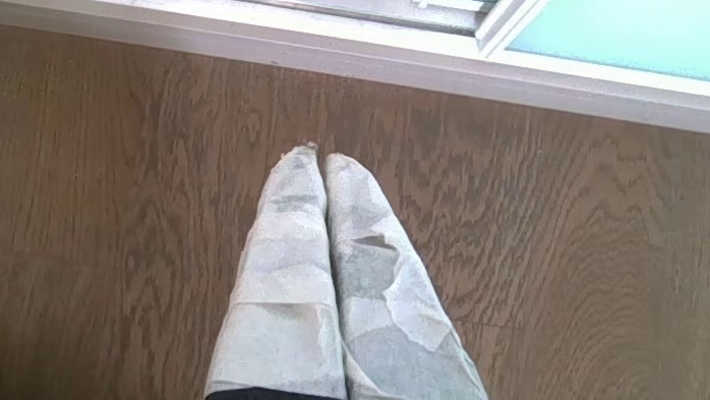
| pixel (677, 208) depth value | 68 cm |
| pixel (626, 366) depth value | 66 cm |
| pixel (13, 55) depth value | 60 cm |
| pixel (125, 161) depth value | 60 cm |
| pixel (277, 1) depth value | 58 cm |
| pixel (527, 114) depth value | 67 cm |
